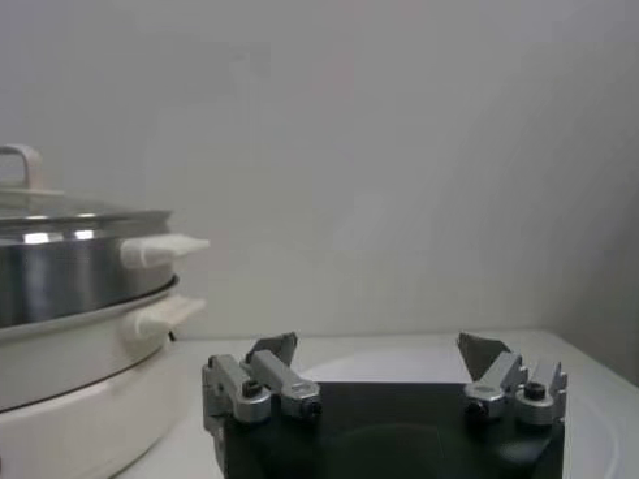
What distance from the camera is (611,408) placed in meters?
0.425

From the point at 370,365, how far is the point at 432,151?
349 mm

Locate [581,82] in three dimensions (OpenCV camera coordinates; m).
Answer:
(0.418, -0.251, 0.642)

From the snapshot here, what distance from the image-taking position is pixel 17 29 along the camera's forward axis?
2.345 feet

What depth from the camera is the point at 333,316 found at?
0.712 metres

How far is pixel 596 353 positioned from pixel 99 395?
2.435 ft

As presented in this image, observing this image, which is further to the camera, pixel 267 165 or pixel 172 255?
pixel 267 165

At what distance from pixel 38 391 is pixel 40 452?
0.043 m

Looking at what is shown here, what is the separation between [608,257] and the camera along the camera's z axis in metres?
0.673

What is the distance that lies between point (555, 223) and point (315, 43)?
0.483 m

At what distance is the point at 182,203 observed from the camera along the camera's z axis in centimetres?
71.8

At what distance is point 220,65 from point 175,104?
9.6 cm

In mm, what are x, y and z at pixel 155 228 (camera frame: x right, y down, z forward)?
(-147, -10, 401)

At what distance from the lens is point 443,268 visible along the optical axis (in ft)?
2.269

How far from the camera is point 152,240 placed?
370 millimetres

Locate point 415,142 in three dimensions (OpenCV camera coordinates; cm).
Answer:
(15.5, -15.5, 67.1)

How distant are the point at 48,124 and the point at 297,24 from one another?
431 millimetres

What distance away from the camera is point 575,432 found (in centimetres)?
35.7

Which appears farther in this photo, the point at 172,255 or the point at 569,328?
the point at 569,328

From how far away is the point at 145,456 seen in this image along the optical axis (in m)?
0.401

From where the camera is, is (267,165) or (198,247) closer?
(198,247)
